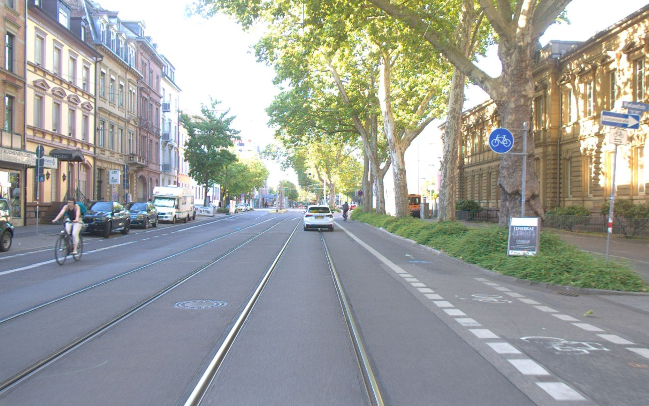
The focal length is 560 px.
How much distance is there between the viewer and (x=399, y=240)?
25.0 meters

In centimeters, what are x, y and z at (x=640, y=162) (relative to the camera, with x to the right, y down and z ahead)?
(1592, -196, 2824)

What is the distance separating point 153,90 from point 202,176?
44.8ft

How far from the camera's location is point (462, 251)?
16.2 metres

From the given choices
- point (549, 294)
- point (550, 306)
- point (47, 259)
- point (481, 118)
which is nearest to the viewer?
point (550, 306)

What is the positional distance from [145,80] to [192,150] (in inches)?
549

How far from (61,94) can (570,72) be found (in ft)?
107

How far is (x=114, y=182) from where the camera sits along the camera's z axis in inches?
1825

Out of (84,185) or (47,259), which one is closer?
(47,259)

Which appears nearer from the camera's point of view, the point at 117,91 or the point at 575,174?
the point at 575,174

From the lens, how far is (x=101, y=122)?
44852mm

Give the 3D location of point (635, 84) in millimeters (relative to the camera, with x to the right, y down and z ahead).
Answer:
(15677, -5695, 28194)

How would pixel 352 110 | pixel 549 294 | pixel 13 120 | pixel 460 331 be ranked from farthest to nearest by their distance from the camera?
pixel 352 110
pixel 13 120
pixel 549 294
pixel 460 331

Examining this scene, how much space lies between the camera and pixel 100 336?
21.4ft

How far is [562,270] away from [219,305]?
6919 millimetres

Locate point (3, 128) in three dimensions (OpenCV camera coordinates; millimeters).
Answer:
(-17171, -3796, 30188)

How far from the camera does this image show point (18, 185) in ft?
106

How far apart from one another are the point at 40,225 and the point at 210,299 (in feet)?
96.1

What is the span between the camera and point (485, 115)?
50.6m

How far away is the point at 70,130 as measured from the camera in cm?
3943

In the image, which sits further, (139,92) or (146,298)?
(139,92)

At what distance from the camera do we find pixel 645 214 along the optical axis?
23784 millimetres

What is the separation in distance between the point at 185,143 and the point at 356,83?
30.8 metres
